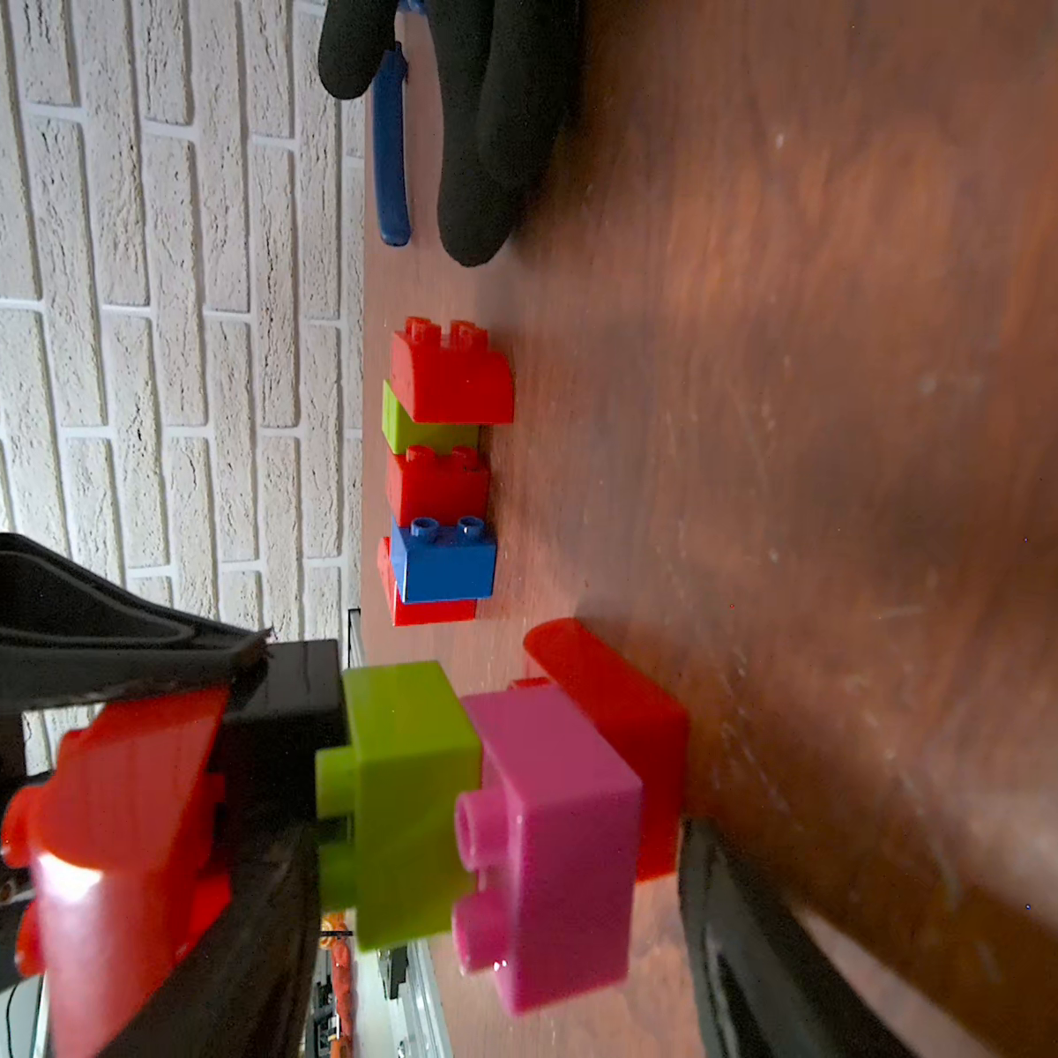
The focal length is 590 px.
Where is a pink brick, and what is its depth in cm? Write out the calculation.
Location: (552, 843)
Edges: (459, 847), (638, 853)
Apparent size = √((638 − 459)² + (853 − 847)²) = 179 px
Real size ≈ 2.5 cm
Depth = focal length × real size ÷ apparent size = 590 × 2.5 ÷ 179 = 8.2 cm
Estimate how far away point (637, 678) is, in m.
0.115
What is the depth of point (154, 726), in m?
0.105
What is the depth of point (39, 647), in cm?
11.5
